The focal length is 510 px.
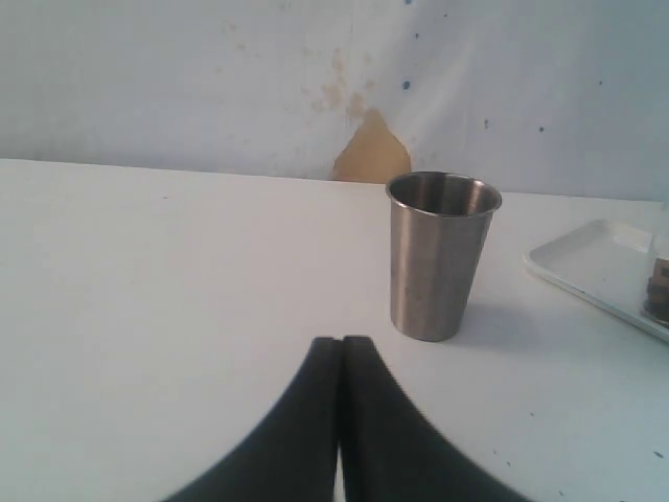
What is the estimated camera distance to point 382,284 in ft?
1.589

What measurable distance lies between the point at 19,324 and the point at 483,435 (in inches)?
14.14

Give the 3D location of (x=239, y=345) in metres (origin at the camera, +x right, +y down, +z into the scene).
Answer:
(-0.072, 0.091, 0.401)

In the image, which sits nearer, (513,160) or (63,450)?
(63,450)

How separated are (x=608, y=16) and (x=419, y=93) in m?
0.239

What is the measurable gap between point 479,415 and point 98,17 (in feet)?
2.108

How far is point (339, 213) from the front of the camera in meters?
0.620

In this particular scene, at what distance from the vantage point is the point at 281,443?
0.240ft

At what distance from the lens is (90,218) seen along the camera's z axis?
1.917ft

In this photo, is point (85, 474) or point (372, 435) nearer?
point (372, 435)

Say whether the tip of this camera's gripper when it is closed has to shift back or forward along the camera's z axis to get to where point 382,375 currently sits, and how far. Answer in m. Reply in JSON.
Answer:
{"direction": "back", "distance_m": 0.024}

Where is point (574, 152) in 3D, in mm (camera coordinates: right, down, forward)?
(333, -105, 715)

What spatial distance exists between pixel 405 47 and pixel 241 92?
224mm

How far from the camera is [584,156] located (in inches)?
28.25

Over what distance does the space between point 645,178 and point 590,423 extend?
1.655 ft

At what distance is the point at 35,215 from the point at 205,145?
24.1 centimetres

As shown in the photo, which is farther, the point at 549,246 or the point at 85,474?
the point at 549,246

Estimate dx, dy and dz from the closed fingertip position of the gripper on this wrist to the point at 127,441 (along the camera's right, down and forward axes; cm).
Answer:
(-12.8, 9.9, 19.8)

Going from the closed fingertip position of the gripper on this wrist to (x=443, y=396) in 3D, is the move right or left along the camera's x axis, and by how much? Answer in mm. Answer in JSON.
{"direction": "right", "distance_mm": 76}

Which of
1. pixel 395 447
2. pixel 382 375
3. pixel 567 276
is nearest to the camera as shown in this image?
pixel 395 447

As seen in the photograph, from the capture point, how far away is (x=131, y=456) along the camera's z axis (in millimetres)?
309

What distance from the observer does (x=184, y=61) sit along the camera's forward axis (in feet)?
2.245

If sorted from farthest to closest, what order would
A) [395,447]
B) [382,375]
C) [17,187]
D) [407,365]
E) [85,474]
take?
1. [17,187]
2. [407,365]
3. [85,474]
4. [382,375]
5. [395,447]

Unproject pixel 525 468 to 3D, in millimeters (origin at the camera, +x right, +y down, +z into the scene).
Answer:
(116, 145, 314)

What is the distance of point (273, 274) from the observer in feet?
1.618

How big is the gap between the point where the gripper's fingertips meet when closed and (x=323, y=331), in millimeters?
306

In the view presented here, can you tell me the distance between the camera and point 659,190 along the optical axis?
0.735 metres
